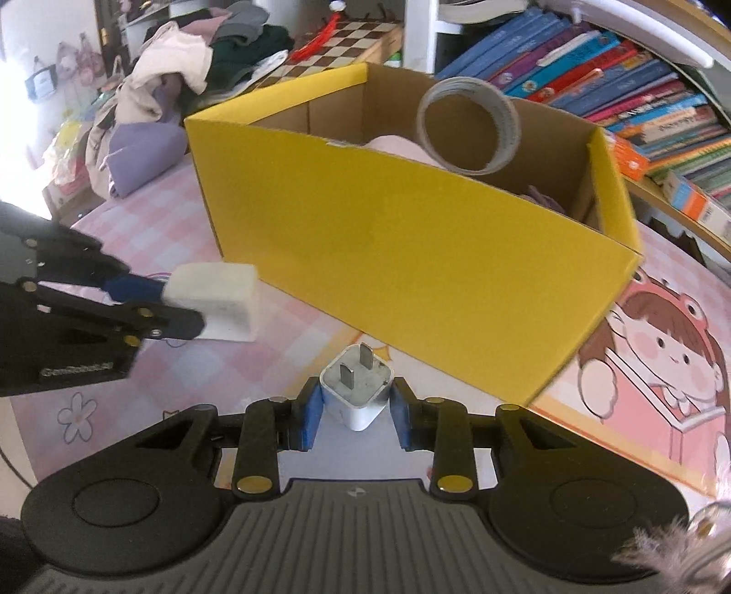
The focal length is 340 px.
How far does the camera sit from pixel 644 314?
22.1 centimetres

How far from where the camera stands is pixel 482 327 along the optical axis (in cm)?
14.8

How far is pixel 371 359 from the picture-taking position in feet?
0.44

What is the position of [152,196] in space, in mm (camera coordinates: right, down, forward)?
(-230, -123, 331)

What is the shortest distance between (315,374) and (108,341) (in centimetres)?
11.4

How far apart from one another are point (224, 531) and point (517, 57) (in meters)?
0.58

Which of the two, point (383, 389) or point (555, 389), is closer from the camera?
point (383, 389)

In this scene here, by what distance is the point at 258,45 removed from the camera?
1.493 feet

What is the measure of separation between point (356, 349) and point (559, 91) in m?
0.49

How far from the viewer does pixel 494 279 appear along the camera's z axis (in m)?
0.13

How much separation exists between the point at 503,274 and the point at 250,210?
13.9 centimetres

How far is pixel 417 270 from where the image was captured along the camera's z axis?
147 mm

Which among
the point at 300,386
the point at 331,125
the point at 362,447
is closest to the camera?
the point at 362,447

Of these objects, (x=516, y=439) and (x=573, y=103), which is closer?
(x=516, y=439)

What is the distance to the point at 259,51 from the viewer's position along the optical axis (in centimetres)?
46.0

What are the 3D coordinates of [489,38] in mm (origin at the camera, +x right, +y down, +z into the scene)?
(207, -402, 370)

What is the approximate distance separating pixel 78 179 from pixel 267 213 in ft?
2.53

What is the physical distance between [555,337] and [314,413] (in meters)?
0.10

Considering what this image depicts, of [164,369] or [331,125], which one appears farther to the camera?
[331,125]

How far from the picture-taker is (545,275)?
0.11 m

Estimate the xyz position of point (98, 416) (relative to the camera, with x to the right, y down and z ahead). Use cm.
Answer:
(-16.1, 7.1, 16.3)

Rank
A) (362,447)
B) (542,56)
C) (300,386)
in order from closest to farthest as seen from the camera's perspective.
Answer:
(362,447), (300,386), (542,56)

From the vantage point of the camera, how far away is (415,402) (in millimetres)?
102
